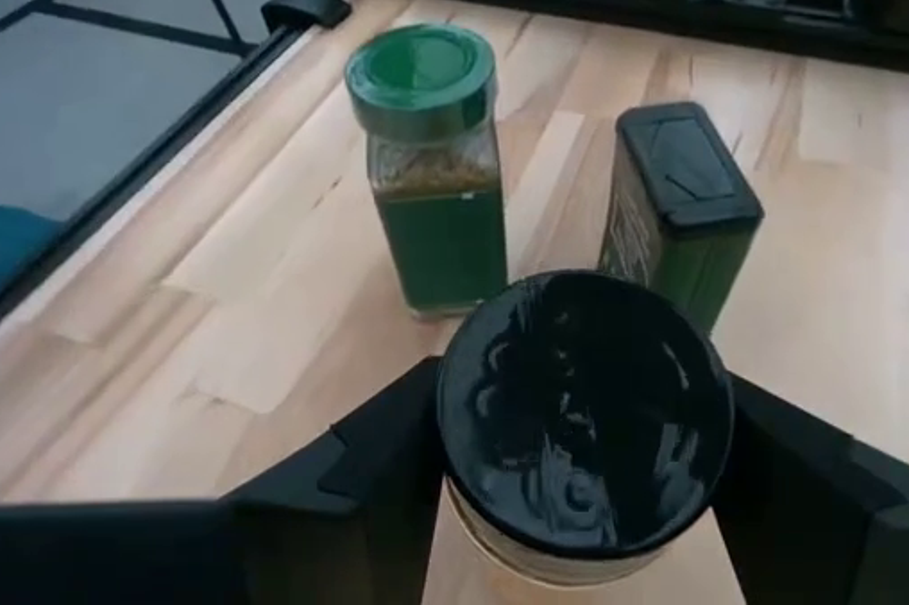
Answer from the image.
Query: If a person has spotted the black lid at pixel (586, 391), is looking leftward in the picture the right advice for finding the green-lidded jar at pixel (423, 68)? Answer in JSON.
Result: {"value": "yes"}
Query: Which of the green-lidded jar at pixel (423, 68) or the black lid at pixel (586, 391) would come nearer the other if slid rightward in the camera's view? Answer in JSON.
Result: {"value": "the green-lidded jar"}
